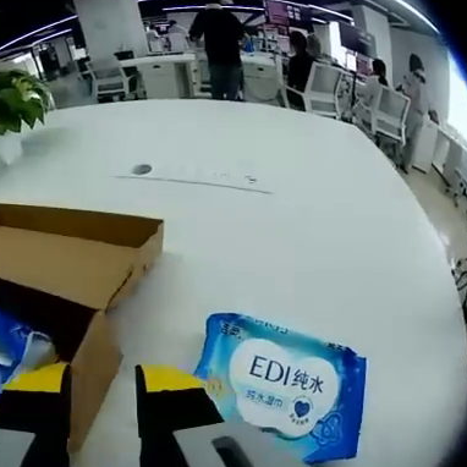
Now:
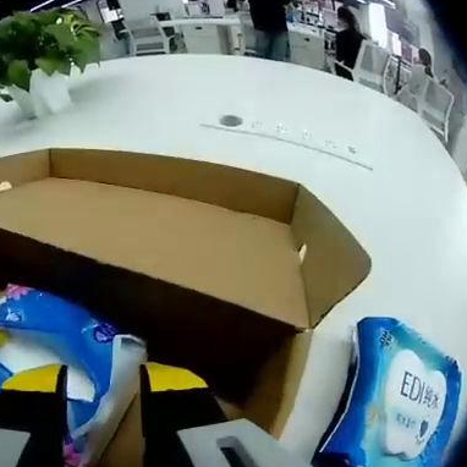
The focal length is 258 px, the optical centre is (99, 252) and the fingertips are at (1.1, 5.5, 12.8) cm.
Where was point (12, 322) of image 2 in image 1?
out of view
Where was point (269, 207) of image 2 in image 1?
[133, 239]
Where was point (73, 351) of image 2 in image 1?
[5, 343]
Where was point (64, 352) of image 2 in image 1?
out of view
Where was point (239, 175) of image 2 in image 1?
[117, 219]
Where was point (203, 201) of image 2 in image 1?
[93, 239]
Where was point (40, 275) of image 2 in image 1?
out of view
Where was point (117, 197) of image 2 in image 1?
[34, 240]
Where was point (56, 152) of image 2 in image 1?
[0, 206]
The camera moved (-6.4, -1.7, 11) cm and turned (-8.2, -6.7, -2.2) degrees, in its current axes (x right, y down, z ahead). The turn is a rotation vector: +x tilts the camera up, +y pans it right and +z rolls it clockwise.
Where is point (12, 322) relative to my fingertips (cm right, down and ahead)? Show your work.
In image 1: out of view, so can't triangulate
Depth by eye ≈ 17.5 cm
Right of the camera ≈ -6.3 cm
Down from the camera ≈ 5.1 cm
From the fingertips = (right, down, depth) - fingertips = (-6.3, 5.1, 17.5) - (1.1, 5.5, 12.8) = (-7.4, -0.4, 4.7) cm
Would closing now pinch that exact spot? no
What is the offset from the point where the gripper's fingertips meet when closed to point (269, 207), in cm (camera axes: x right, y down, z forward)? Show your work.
In image 1: (133, 239)
Lens distortion: too large to triangulate
Depth by eye ≈ 19.3 cm
Right of the camera ≈ 15.2 cm
Down from the camera ≈ -4.1 cm
From the fingertips = (right, down, depth) - fingertips = (15.2, -4.1, 19.3) - (1.1, 5.5, 12.8) = (14.1, -9.6, 6.5) cm
Would closing now pinch that exact spot? no
